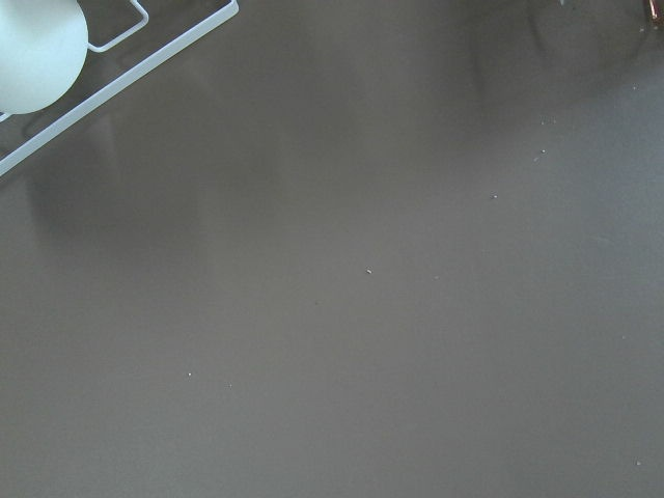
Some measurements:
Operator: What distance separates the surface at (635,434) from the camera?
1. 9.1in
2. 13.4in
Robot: 2
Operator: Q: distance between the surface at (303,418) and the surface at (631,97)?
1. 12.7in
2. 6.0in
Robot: 1
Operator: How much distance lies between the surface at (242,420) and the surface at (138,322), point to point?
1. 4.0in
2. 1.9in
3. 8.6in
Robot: 1
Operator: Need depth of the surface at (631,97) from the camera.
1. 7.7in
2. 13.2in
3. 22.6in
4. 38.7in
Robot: 2
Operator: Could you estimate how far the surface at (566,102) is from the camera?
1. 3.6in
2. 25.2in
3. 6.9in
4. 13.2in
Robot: 4
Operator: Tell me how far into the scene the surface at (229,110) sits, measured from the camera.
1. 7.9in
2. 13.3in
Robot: 2
